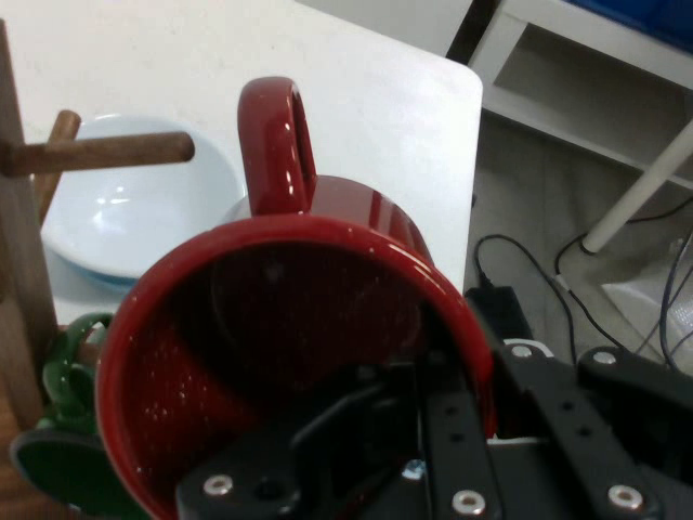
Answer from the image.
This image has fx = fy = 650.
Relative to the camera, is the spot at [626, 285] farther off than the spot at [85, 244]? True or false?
True
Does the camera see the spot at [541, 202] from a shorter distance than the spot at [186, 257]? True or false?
False
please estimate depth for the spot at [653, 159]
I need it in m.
1.38 meters
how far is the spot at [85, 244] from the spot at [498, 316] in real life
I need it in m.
0.90 meters
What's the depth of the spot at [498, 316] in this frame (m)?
1.24 meters
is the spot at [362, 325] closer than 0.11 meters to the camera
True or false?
False
